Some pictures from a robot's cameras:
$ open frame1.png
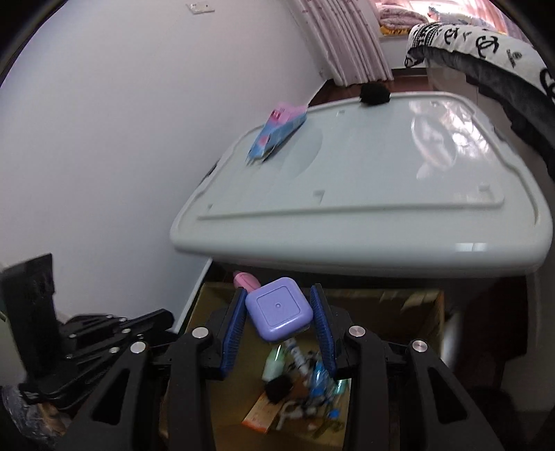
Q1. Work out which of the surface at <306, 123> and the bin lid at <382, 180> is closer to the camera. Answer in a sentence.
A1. Comparing how far the surface at <306, 123> and the bin lid at <382, 180> are from the camera, the nearer is the bin lid at <382, 180>.

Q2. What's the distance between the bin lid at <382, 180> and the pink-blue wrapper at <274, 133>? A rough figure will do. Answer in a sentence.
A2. Between the bin lid at <382, 180> and the pink-blue wrapper at <274, 133>, the distance is 25 cm.

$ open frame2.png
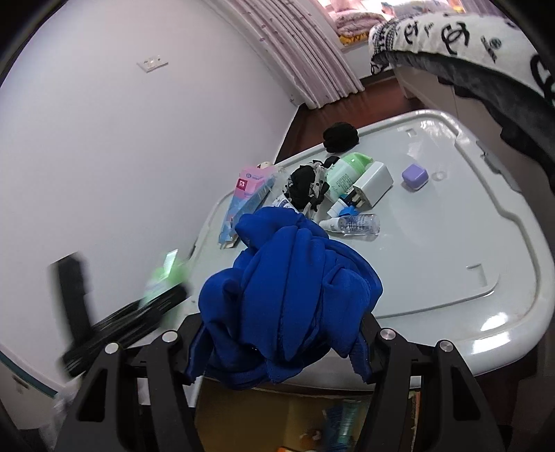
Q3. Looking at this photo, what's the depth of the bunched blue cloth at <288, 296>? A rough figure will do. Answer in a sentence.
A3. The distance from the camera to the bunched blue cloth at <288, 296> is 9 cm.

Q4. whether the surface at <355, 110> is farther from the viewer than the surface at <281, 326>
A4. Yes

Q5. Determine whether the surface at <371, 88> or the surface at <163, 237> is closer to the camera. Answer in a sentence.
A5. Between the surface at <371, 88> and the surface at <163, 237>, the lens is nearest to the surface at <163, 237>.

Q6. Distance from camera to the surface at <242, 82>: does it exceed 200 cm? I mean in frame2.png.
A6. No

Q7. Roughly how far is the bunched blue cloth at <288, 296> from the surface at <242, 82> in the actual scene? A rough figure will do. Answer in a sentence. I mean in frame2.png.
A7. The 3D distance between the bunched blue cloth at <288, 296> and the surface at <242, 82> comes to 156 cm.

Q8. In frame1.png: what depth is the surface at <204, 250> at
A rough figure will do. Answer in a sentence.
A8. The surface at <204, 250> has a depth from the camera of 32 cm.

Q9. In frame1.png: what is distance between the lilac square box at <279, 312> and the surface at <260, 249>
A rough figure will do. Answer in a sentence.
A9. The distance from the lilac square box at <279, 312> to the surface at <260, 249> is 16 cm.

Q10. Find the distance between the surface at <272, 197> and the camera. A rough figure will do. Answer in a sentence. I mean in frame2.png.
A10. Seen from the camera, the surface at <272, 197> lies at a depth of 44 cm.

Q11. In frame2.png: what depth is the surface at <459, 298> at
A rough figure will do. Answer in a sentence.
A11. From where the picture was taken, the surface at <459, 298> is about 14 cm away.

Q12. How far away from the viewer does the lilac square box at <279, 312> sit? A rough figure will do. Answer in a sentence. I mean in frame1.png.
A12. The picture puts the lilac square box at <279, 312> at a depth of 10 cm.

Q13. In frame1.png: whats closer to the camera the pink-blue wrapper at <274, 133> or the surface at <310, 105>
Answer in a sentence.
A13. Measured from the camera, the closer of the pink-blue wrapper at <274, 133> and the surface at <310, 105> is the pink-blue wrapper at <274, 133>.

